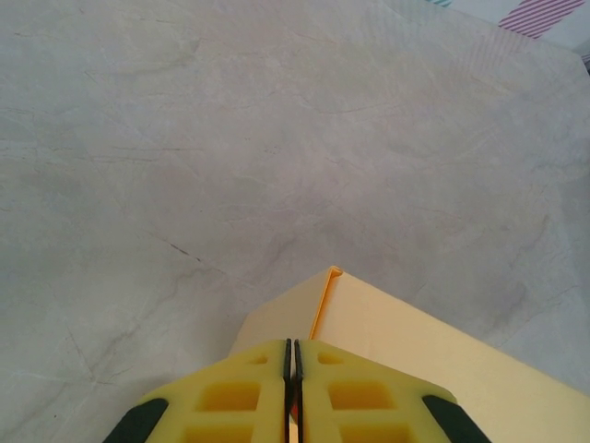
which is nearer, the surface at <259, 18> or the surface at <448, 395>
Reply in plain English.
The surface at <448, 395> is nearer the lens.
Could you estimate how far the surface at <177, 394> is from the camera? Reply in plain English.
Its depth is about 2.5 inches.
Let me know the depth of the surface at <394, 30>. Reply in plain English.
Around 13.2 inches.
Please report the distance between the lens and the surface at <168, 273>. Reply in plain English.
Roughly 7.2 inches from the viewpoint.
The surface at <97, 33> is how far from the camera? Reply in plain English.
Maybe 8.1 inches.
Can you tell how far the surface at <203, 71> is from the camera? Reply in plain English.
9.0 inches.
